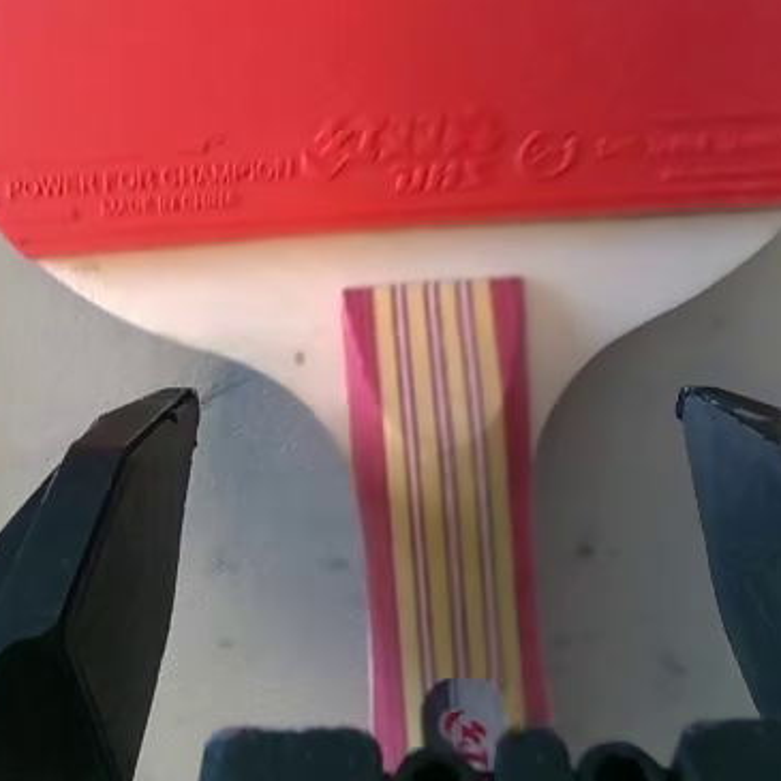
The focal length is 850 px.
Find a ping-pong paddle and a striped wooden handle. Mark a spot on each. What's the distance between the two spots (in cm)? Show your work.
Ping-pong paddle: pixel (180, 69), depth ≈ 10.3 cm
Striped wooden handle: pixel (437, 347), depth ≈ 10.5 cm
Gap across the image ≈ 4.6 cm
Depth gap = 10.5 - 10.3 = 0.2 cm
Total distance = √(gap across the image² + depth gap²) = √(4.6² + 0.2²) = 4.6 cm
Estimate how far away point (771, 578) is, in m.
0.093
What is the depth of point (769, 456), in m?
0.095
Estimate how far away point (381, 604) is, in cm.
10.7
